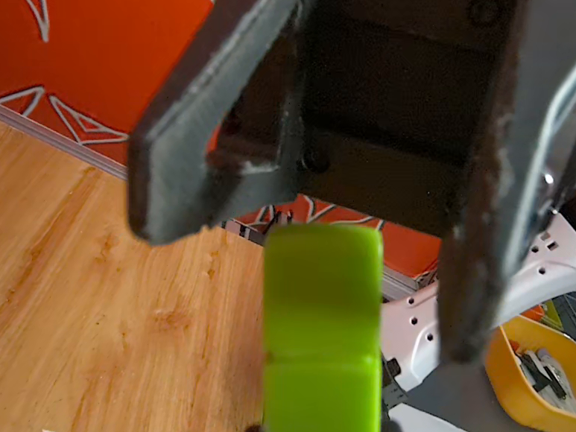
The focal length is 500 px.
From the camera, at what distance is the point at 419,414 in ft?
2.140

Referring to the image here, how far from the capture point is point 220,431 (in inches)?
19.53

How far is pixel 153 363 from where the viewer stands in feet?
1.653

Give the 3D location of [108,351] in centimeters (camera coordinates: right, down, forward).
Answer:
(-16.2, 11.3, 48.7)

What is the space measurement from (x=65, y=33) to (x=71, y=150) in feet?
0.446

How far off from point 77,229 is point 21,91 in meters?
0.237

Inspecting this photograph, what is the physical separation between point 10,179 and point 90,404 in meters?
0.246

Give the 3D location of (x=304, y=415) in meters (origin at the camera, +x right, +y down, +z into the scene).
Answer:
(0.003, 0.030, 0.085)

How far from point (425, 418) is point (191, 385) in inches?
12.49

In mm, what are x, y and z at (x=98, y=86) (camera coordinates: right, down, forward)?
(-245, -162, 664)

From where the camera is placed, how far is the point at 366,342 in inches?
3.27

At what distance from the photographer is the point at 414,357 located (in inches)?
17.98

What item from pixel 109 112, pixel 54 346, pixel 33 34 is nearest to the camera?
pixel 54 346

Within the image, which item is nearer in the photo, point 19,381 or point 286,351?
point 286,351

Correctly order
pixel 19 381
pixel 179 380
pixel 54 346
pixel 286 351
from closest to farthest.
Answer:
pixel 286 351 → pixel 19 381 → pixel 54 346 → pixel 179 380

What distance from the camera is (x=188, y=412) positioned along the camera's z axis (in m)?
0.493

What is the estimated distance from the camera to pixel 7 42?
2.072 ft

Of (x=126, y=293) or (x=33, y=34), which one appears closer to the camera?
(x=126, y=293)

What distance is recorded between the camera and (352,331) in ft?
0.271

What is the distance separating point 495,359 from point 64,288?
614 mm

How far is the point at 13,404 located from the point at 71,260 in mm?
146

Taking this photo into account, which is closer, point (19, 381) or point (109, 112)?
point (19, 381)

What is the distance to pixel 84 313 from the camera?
0.500 metres
